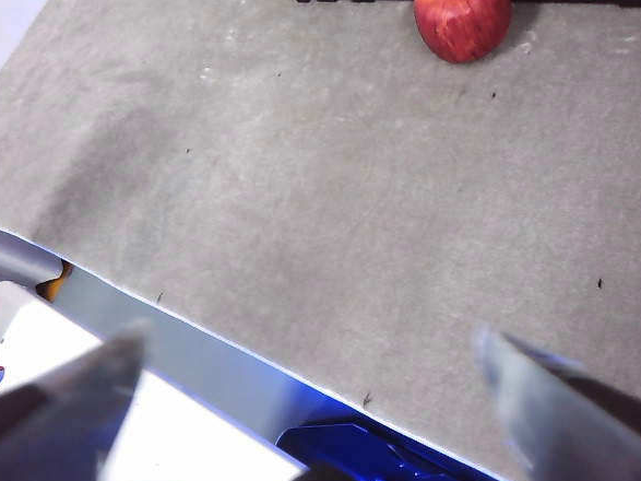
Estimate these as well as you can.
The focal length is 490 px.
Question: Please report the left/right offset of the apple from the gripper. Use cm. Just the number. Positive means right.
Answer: +10.4

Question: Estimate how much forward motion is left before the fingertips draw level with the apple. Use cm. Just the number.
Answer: 26.8

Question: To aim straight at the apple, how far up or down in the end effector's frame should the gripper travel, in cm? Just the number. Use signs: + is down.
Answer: -9.4

